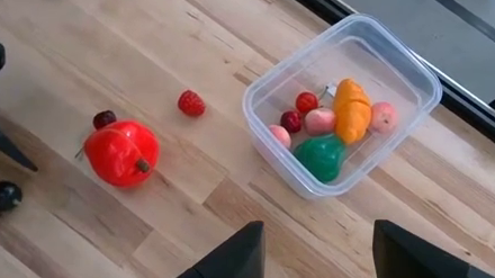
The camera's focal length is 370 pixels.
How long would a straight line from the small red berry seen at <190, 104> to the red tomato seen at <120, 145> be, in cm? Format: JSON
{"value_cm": 8.7}
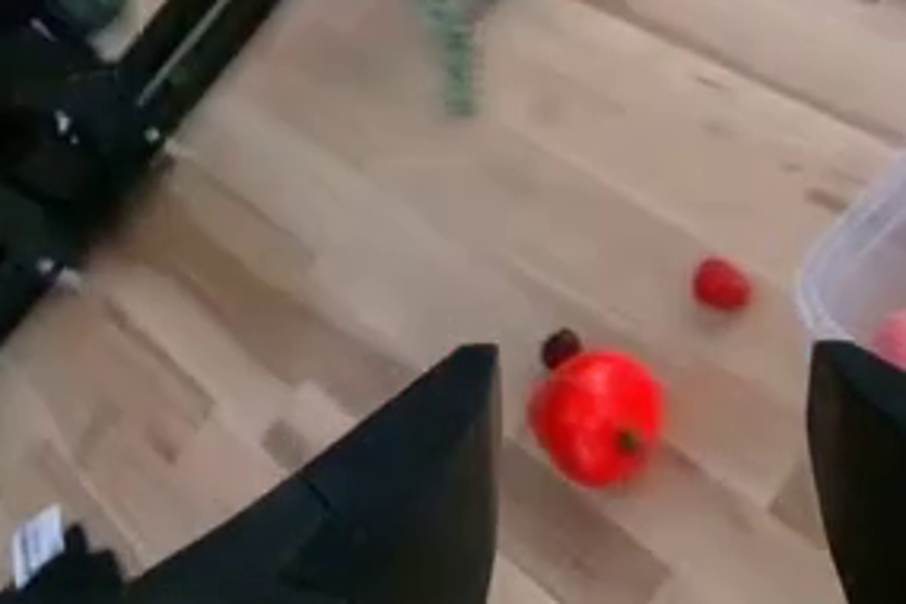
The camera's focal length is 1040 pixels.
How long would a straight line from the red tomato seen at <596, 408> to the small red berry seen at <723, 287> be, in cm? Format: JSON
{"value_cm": 8.5}
